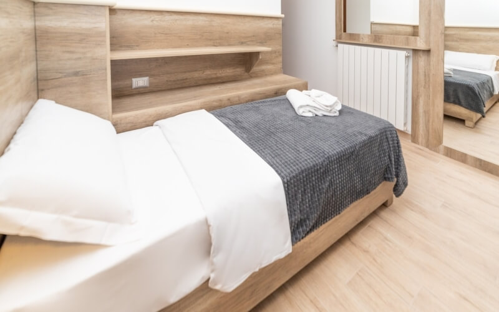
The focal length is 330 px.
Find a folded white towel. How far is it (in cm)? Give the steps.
Pixel: (309, 105)
Edge pixels: (285, 95), (337, 115)
Apparent size = √((337 - 285)² + (115 - 95)²) = 56 px
Actual size ≈ 31.9 cm
Distance = focal length · actual size / apparent size = 330 · 31.9 / 56 = 188.0 cm
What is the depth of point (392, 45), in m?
2.657
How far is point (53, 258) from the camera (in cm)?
102.1
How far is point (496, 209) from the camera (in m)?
1.937
